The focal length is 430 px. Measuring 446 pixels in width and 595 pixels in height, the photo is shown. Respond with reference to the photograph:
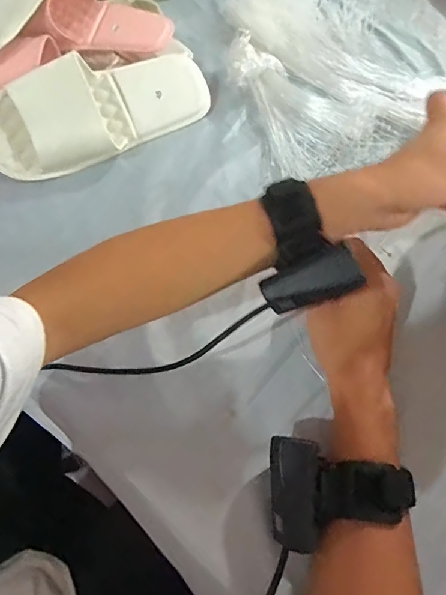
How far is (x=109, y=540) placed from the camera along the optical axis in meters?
0.525

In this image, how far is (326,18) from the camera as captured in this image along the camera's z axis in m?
0.605

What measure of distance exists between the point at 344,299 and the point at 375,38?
472mm

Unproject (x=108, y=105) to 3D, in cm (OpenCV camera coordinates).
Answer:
(-13.5, -22.7, 49.1)

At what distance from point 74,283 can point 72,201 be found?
23.5cm

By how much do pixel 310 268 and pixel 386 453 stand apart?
5.65 inches

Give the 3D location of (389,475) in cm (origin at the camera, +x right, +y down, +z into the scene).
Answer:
(11.3, 11.8, 30.4)

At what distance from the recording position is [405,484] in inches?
12.36

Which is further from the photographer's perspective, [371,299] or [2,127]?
[2,127]

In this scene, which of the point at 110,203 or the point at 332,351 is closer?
the point at 332,351

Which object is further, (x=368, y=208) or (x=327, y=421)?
(x=327, y=421)

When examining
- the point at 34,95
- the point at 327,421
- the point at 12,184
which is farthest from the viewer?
the point at 12,184

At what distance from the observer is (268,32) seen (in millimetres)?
576

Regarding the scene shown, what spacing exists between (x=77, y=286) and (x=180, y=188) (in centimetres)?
23.0

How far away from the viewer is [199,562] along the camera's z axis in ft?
1.100

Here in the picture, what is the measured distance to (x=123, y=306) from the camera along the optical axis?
1.042 ft

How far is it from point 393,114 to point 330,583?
0.468 m

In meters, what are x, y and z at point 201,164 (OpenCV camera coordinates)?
(-0.025, -0.160, 0.502)

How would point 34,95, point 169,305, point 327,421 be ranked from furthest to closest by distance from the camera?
point 34,95
point 327,421
point 169,305

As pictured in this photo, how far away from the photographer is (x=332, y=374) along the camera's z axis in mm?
347

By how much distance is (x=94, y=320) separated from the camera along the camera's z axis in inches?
12.29

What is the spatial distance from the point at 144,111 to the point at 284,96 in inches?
6.97

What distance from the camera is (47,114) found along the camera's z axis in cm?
45.5
